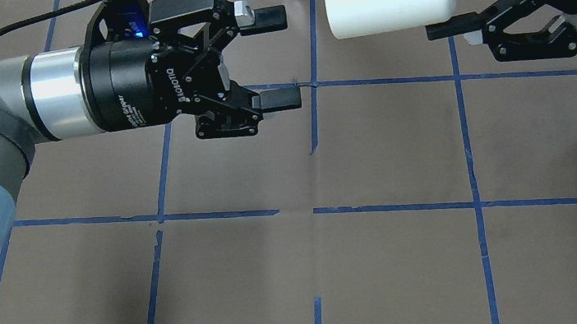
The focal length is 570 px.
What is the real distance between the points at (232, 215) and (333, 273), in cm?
18.3
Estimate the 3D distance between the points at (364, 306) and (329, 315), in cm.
5.2
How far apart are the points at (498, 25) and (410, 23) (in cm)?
6.1
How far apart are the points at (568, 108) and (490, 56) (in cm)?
15.6
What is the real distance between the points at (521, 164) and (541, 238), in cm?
12.6
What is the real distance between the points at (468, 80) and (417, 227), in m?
0.28
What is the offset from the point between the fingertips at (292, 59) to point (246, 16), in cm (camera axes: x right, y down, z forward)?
-3.4, -1.9, -5.0
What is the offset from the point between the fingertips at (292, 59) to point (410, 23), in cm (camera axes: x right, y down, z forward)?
8.6, -0.2, -8.4
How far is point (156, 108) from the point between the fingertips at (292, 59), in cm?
12.2
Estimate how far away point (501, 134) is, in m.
0.92
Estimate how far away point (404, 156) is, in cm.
91.1
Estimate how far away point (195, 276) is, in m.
0.85
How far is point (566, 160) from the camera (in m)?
0.90
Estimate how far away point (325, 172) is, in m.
0.91
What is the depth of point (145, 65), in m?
0.46
